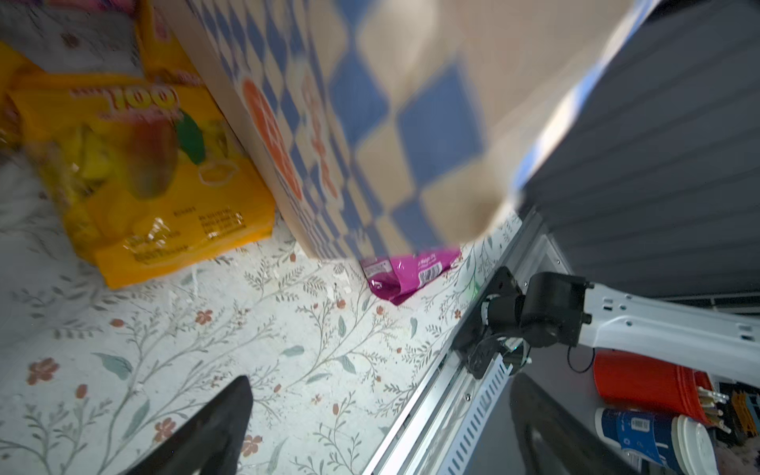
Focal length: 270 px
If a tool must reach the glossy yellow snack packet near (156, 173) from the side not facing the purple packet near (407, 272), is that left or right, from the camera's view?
left
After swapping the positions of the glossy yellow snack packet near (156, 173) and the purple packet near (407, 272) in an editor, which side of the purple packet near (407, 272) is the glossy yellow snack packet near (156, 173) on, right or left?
right
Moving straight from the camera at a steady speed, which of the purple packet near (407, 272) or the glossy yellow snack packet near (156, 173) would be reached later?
the purple packet
